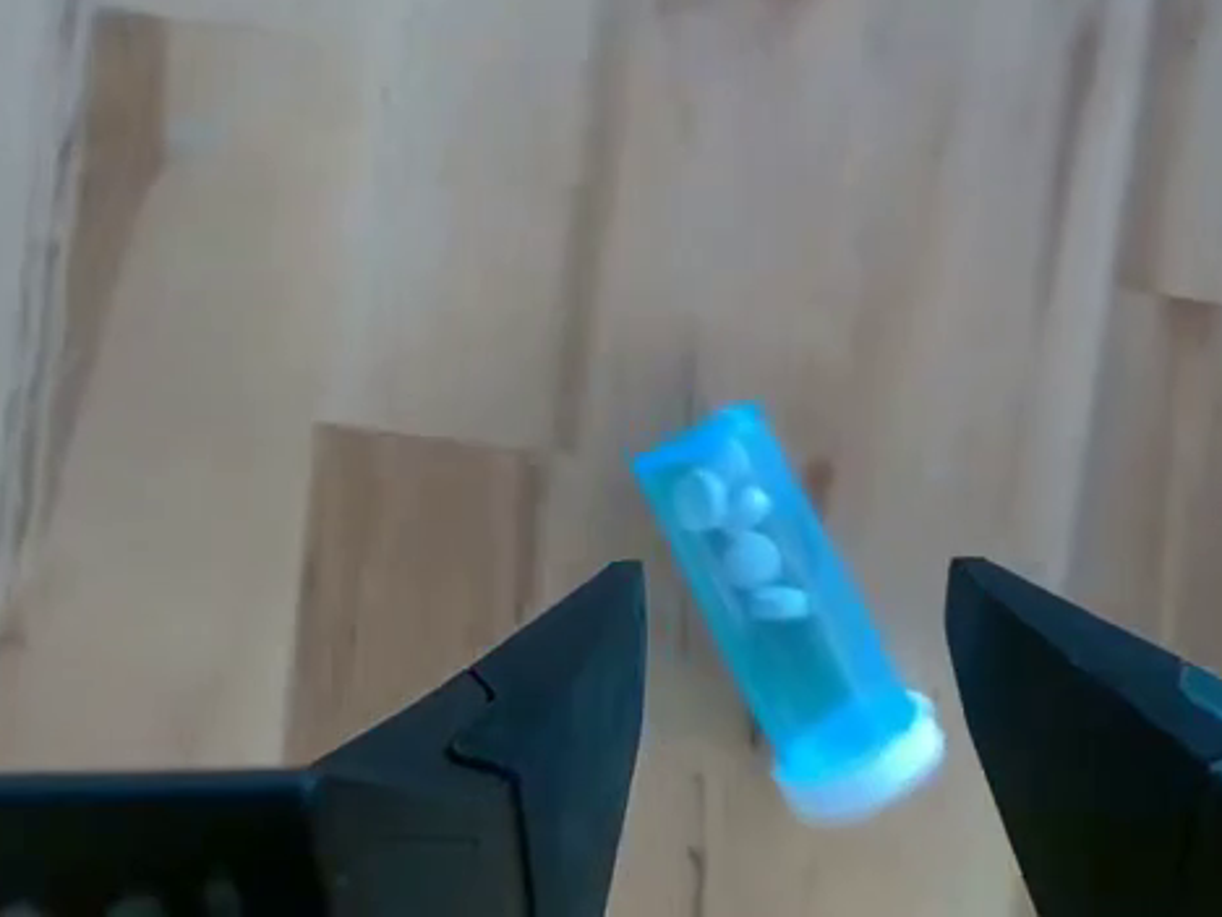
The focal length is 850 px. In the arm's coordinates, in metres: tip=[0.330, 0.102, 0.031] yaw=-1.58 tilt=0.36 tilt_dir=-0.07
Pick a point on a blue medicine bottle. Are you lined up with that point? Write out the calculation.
Blue medicine bottle: at (855, 735)
Where the gripper would land: (796, 569)
Gap right in the picture ≈ 0.008 m
Gap up in the picture ≈ -0.024 m
Picture right, in the arm's axes = (cos(yaw), sin(yaw)) = (cos(-1.58), sin(-1.58)) = (-0.009, -1.000)
Picture up, in the arm's axes = (-sin(yaw), cos(yaw)) = (1.000, -0.009)
Move = gap right × picture right + gap up × picture up = 0.008 × (-0.009, -1.000) + (-0.024) × (1.000, -0.009) = (-0.024, -0.008) m
Goal = tip + move = (0.330, 0.102) + (-0.024, -0.008) = (0.306, 0.094) m
Length of the move = √((-0.024)² + (-0.008)²) = 0.025 m
Lined up (within 0.02 m)? 0.025 ≥ 0.02, so no
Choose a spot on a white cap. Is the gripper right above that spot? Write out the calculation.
White cap: at (844, 798)
Where the gripper would land: (796, 569)
Gap right in the picture ≈ 0.007 m
Gap up in the picture ≈ -0.034 m
Picture right, in the arm's axes = (cos(yaw), sin(yaw)) = (cos(-1.58), sin(-1.58)) = (-0.009, -1.000)
Picture up, in the arm's axes = (-sin(yaw), cos(yaw)) = (1.000, -0.009)
Move = gap right × picture right + gap up × picture up = 0.007 × (-0.009, -1.000) + (-0.034) × (1.000, -0.009) = (-0.034, -0.007) m
Goal = tip + move = (0.330, 0.102) + (-0.034, -0.007) = (0.296, 0.095) m
Length of the move = √((-0.034)² + (-0.007)²) = 0.035 m
Lined up (within 0.02 m)? 0.035 ≥ 0.02, so no
